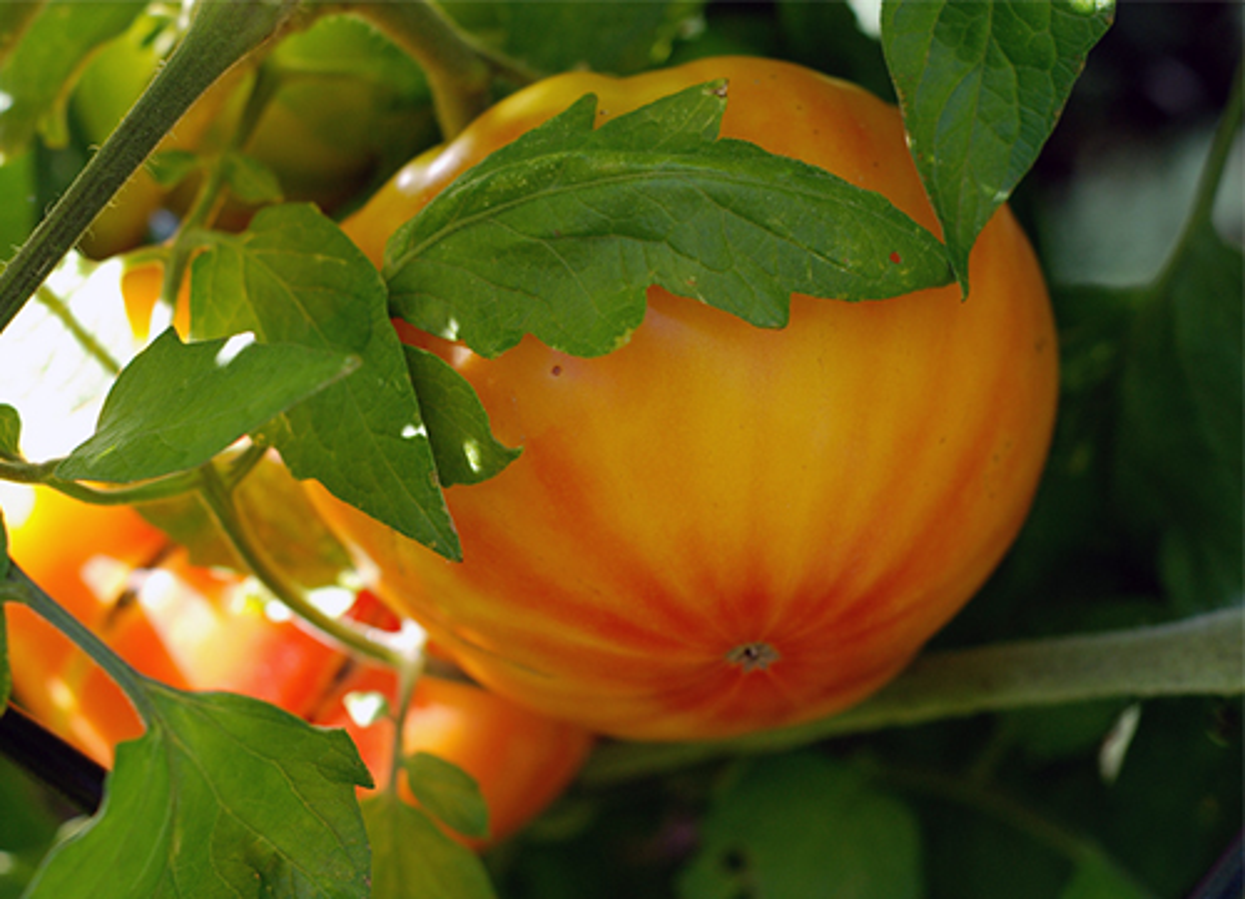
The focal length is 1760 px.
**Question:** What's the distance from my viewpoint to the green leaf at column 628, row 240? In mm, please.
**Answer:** 206

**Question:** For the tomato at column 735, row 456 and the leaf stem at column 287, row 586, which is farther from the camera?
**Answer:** leaf stem

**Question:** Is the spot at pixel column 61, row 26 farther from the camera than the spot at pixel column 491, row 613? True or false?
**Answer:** True.

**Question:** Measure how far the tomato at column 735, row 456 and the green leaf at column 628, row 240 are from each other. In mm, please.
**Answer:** 31

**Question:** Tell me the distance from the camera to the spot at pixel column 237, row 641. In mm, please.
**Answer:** 275

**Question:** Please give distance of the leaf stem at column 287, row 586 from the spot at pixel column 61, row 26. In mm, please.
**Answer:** 98

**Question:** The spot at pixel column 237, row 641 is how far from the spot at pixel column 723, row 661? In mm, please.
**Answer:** 83

